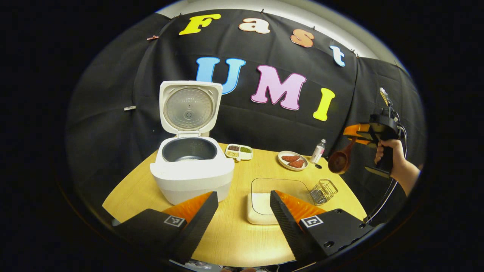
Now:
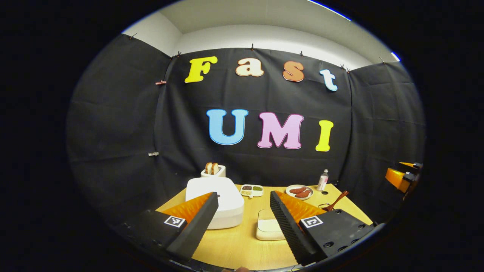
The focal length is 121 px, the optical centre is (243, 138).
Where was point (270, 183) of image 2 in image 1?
[260, 145]
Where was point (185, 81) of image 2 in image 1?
[179, 33]
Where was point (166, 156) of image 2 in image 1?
[144, 109]
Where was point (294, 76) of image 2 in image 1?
[303, 42]
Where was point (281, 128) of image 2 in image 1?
[280, 84]
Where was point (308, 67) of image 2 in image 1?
[319, 39]
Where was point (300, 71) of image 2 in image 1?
[310, 39]
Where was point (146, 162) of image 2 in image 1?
[121, 118]
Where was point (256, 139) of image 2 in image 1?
[250, 91]
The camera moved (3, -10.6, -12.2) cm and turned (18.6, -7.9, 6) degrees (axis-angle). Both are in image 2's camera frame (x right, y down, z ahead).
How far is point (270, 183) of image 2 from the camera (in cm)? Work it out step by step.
Match in image 1: (260, 145)
Lens distortion: too large to triangulate
Depth by eye ≈ 94.0 cm
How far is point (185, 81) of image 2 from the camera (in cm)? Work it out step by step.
Match in image 1: (179, 33)
Lens distortion: too large to triangulate
Depth by eye ≈ 92.4 cm
